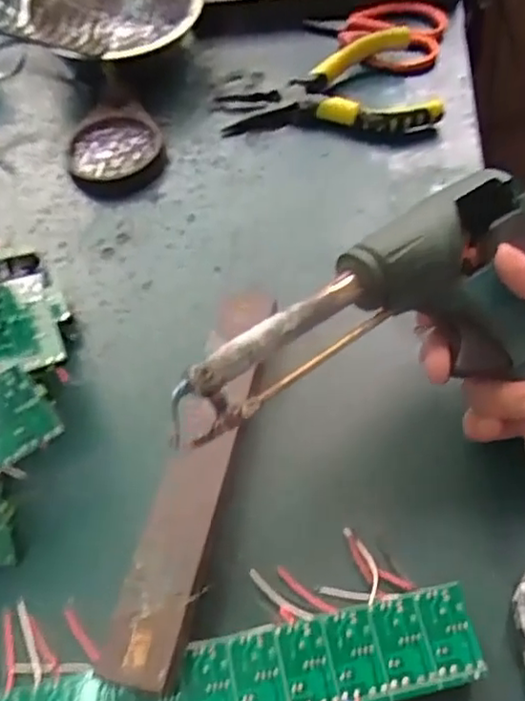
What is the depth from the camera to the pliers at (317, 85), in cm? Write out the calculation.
Edge pixels: (215, 102), (437, 57)
Physical size parallel to the image plane ≈ 16.1 cm
Apparent size = √((437 - 215)² + (102 - 57)²) = 227 px
Focal length ≈ 630 px
Distance from the camera = focal length × physical size / apparent size = 630 × 16.1 / 227 = 44.7 cm
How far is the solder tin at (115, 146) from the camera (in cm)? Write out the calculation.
Edge pixels: (65, 153), (167, 153)
Physical size parallel to the image plane ≈ 6.9 cm
Apparent size = 167 - 65 = 102 px
Distance from the camera = focal length × physical size / apparent size = 630 × 6.9 / 102 = 42.6 cm
